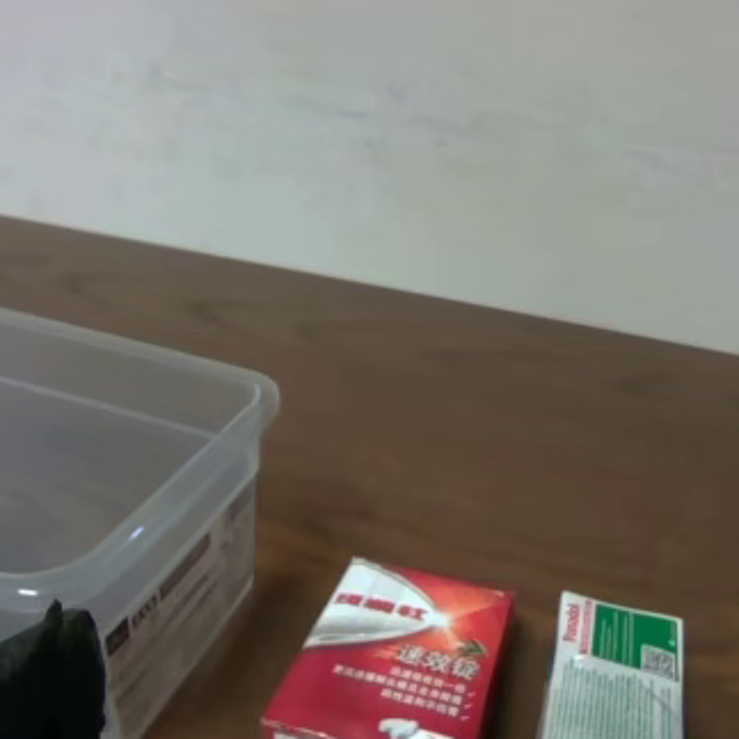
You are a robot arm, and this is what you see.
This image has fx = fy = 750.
Looking through the camera, the red box at (378, 705) is about 246 mm away.
To line up with the red box at (378, 705), the gripper must shift left.
Viewed through the wrist-mounted camera, the red box at (378, 705) is displaced vertically from the gripper's boresight by 121 mm down.
